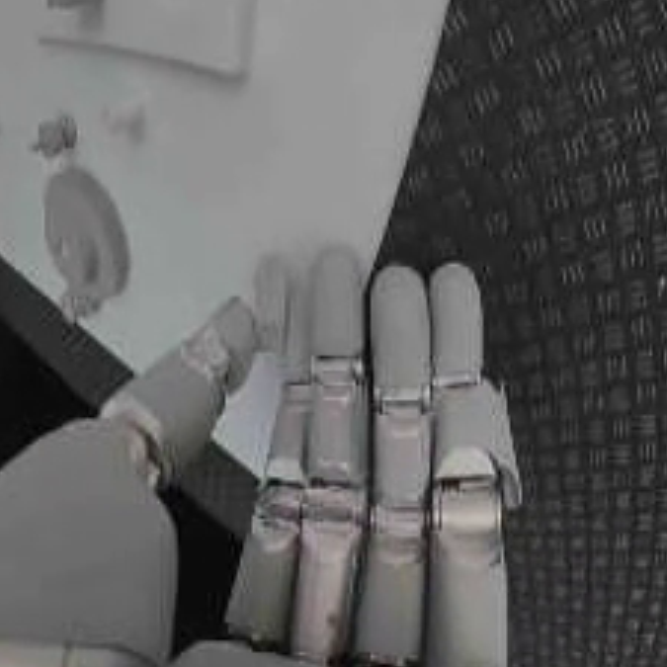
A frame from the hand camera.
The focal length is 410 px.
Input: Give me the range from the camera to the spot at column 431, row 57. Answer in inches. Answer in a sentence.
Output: The scene depth at the spot at column 431, row 57 is 3.8 inches.
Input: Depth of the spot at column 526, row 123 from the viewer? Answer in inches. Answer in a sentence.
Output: The spot at column 526, row 123 appears at a camera distance of 3.8 inches.
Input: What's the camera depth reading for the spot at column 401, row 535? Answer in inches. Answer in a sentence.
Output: From the lens, the spot at column 401, row 535 is about 3.5 inches away.
